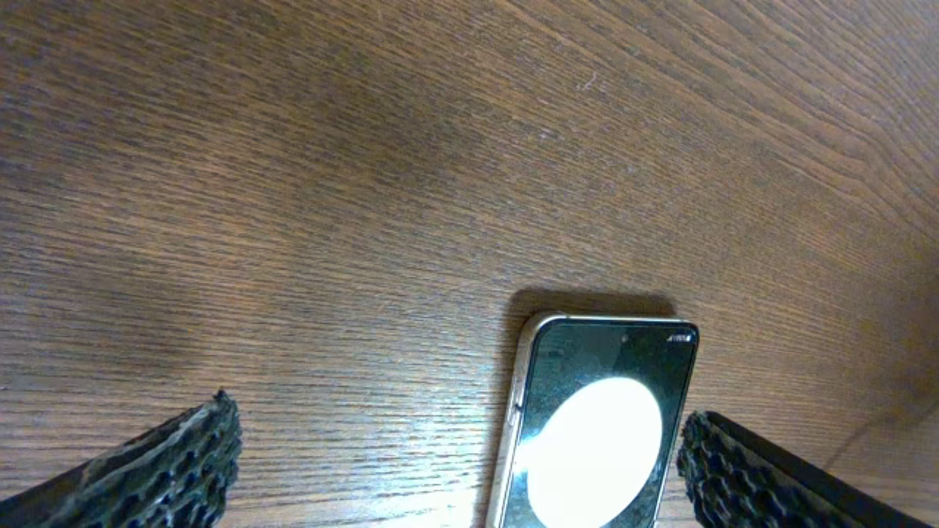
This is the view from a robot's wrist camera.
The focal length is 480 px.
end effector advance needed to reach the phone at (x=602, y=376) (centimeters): 5.3
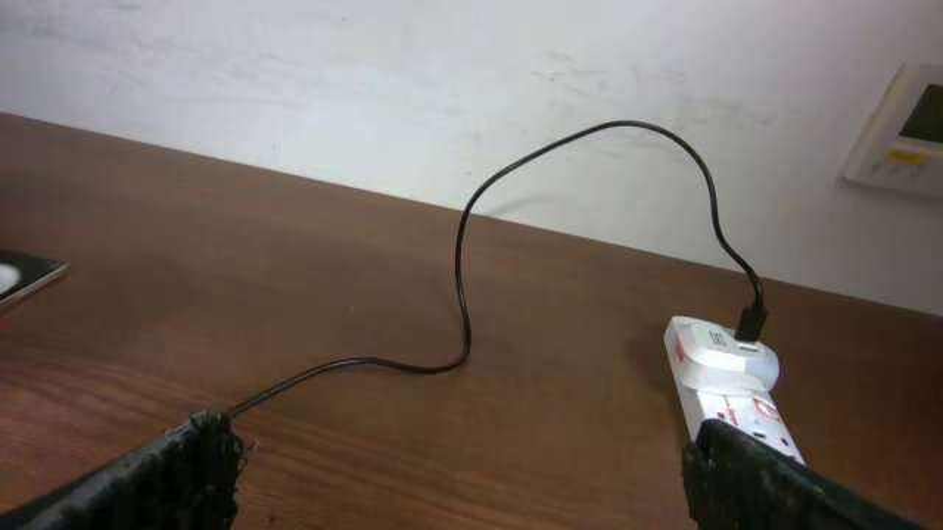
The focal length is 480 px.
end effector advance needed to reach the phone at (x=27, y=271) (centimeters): 26.5
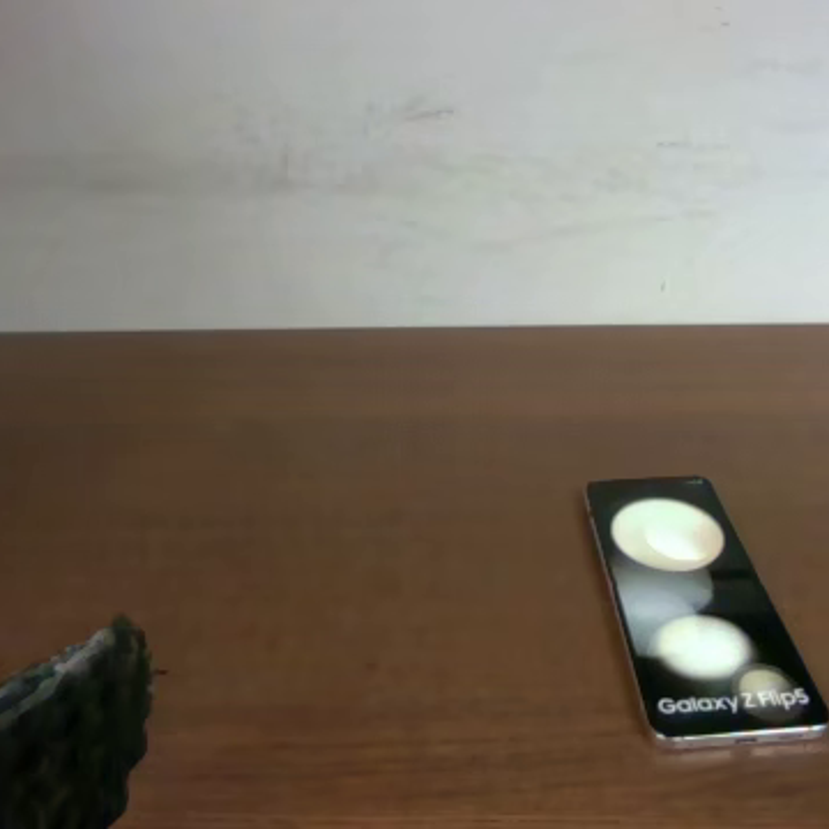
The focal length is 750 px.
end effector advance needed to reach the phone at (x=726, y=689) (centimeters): 14.9
